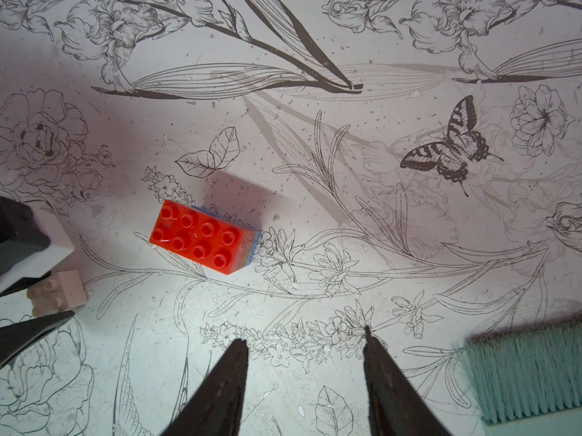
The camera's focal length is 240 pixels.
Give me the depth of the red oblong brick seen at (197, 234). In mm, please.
Around 182 mm
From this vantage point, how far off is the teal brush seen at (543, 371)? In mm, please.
Around 195 mm
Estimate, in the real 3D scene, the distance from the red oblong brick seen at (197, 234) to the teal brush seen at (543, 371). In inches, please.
Around 11.8 in
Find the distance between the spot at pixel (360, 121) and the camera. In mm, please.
Around 231 mm
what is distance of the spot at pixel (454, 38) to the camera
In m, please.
Around 0.225 m
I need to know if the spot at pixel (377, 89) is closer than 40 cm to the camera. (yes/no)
Yes
